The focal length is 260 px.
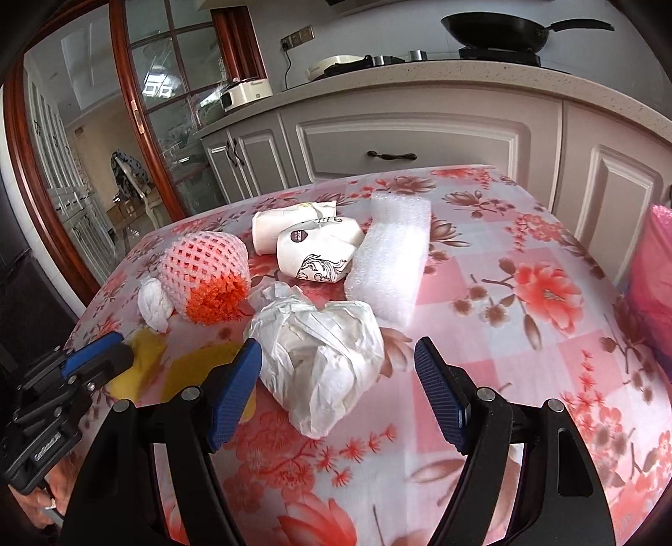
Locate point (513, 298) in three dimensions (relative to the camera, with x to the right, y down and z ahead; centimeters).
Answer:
(14.1, 1.7, 17.4)

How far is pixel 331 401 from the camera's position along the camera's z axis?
0.379ft

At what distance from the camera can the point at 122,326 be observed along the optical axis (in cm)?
25.6

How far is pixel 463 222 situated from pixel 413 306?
144 mm

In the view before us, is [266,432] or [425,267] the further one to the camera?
[425,267]

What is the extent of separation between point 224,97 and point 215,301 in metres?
1.37

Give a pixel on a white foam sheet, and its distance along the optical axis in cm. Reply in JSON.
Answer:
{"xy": [391, 265], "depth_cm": 18.7}

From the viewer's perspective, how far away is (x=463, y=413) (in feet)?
0.22

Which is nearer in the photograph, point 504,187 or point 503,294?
point 503,294

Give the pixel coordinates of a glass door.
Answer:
(165, 87)

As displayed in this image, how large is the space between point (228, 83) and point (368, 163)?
1.39m

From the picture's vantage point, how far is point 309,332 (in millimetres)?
122

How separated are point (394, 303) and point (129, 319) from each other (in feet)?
1.10

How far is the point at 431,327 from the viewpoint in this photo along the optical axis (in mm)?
175

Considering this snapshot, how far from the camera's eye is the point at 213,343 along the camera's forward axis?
20.6cm

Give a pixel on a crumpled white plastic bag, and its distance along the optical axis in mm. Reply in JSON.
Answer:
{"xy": [324, 357], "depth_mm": 118}

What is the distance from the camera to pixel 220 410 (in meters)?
0.07

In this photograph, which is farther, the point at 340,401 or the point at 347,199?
the point at 347,199

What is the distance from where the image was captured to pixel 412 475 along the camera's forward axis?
10.5 centimetres

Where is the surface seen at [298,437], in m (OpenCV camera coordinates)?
(-0.024, 0.097, 0.135)
